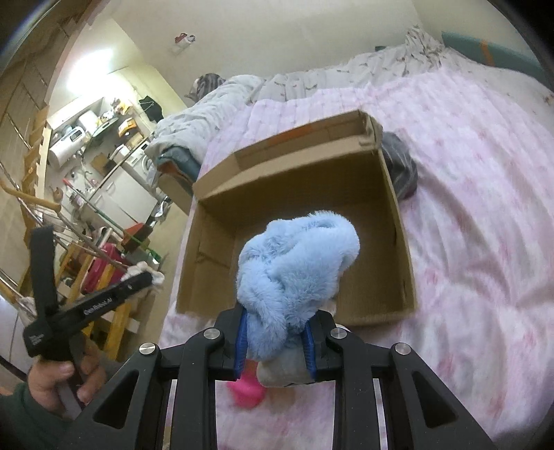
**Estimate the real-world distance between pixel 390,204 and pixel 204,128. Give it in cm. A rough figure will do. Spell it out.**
sixty-nine centimetres

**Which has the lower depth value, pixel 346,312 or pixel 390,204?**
pixel 390,204

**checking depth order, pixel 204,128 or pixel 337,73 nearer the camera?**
pixel 204,128

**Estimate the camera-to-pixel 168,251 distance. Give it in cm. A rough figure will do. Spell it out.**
one hundred sixty-seven centimetres

